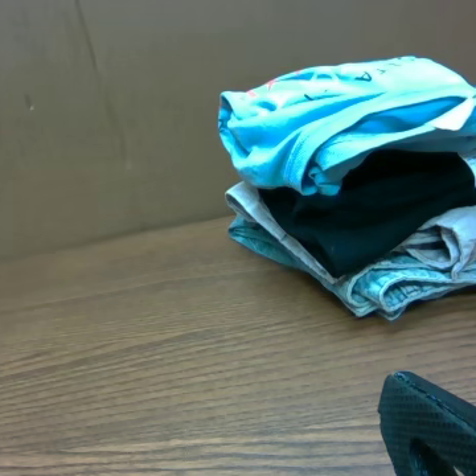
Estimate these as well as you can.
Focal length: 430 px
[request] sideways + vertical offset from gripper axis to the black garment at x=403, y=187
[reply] right: 170 millimetres; down: 30 millimetres
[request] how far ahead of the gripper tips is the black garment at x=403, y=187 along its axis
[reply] 242 millimetres
